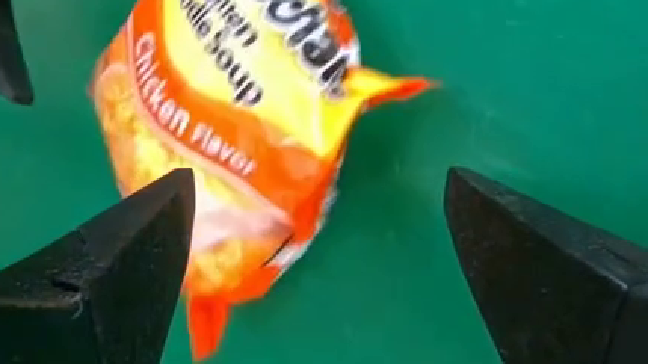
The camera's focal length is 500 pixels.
* **end effector approach distance the packet at pixel column 245, row 136:** 3.2 cm
* **the packet at pixel column 245, row 136 offset left or right of the gripper:** 2.2 cm to the left
